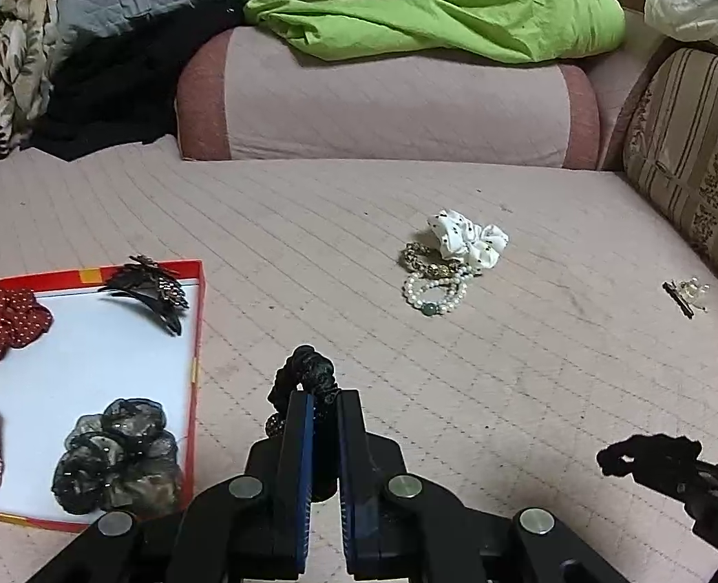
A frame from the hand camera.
Prompt: Say whether the red-rimmed tray at (190, 350) sits closer to the lens than the spot at pixel (326, 479) does.
Response: no

Prompt: Please tell me the depth of the dark sheer scrunchie at (120, 452) as seen from the camera.
Response: 215 mm, roughly.

Prompt: Tell me the distance between the dark sheer scrunchie at (120, 452) and the red-rimmed tray at (190, 350).
Response: Somewhere around 137 mm.

